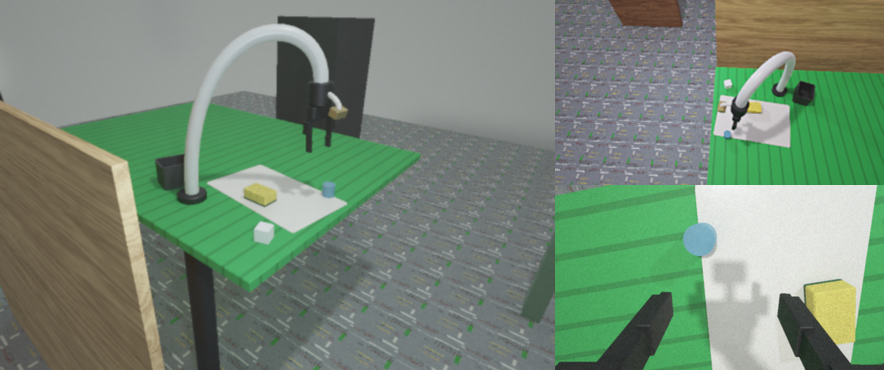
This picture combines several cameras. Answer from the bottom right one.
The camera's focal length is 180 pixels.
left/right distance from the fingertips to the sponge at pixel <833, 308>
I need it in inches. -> 5.8 inches right
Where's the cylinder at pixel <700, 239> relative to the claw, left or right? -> left
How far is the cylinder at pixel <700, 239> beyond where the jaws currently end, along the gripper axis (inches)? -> 4.6 inches
